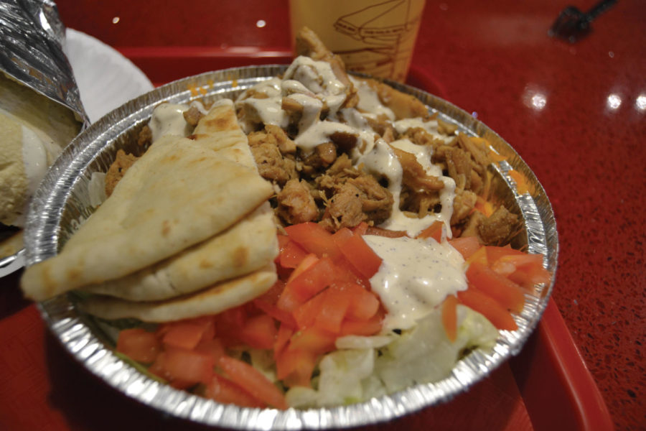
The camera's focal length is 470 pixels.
Operator: How long would the diced tomato seen at <253, 381> be if I held it up to a ruler? Use a full sentence.
Robot: The real-world length of the diced tomato seen at <253, 381> comes to approximately 2.7 cm.
Operator: Determine whether the white sauce drizzle seen at <414, 277> is narrower than 2 cm.
Robot: no
Operator: Now find how far the diced tomato seen at <253, 381> is from the white sauce drizzle seen at <414, 277>. Use a full sentence.
Robot: The direct distance between the white sauce drizzle seen at <414, 277> and the diced tomato seen at <253, 381> works out to 6.7 cm.
